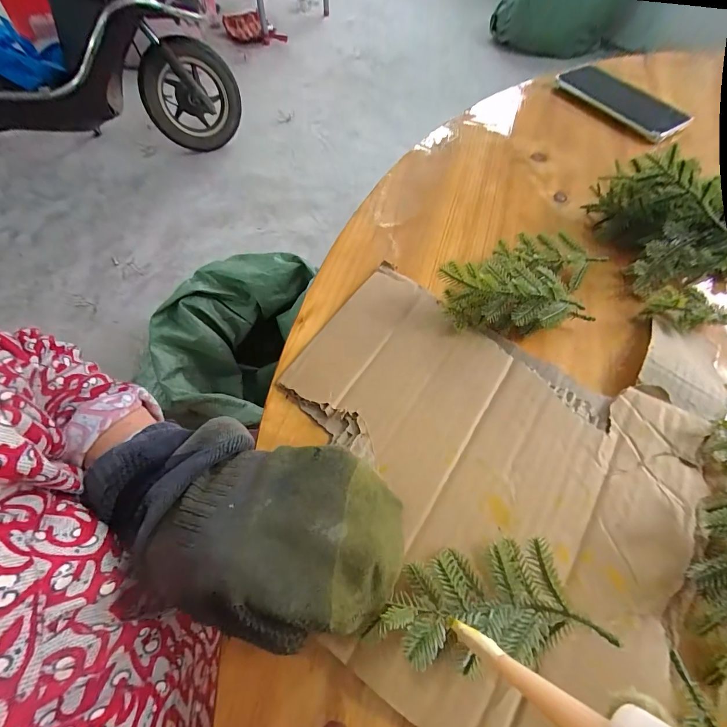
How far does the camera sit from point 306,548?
17.0cm

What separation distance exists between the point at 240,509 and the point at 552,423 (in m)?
0.20

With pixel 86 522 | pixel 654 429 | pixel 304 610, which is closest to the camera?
pixel 304 610

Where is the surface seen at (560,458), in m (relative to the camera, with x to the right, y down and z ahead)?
(0.128, 0.062, 0.225)

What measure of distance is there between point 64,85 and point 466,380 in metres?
1.60

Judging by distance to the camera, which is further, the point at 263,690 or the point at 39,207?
the point at 39,207

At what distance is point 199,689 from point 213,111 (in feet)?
5.91

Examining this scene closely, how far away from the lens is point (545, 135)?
42.6 cm

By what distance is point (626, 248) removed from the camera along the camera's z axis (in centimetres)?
33.1

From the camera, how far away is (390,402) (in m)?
0.24

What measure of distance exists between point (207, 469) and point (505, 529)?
17.9 cm

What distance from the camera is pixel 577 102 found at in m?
0.48

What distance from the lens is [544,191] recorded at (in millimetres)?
374

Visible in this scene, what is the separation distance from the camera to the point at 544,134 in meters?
0.43

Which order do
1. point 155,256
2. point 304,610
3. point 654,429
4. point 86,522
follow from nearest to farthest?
point 304,610 < point 86,522 < point 654,429 < point 155,256

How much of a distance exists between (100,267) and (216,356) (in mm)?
786

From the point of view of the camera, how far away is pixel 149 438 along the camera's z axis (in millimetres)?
217

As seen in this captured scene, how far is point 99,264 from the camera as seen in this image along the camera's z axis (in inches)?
49.61

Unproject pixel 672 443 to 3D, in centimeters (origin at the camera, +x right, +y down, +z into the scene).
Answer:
(20.3, 5.2, 22.7)

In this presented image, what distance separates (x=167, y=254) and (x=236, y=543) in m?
1.41

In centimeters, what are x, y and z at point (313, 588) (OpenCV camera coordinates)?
(-2.4, 10.7, 16.4)

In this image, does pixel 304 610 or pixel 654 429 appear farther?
pixel 654 429

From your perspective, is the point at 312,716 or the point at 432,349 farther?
the point at 432,349
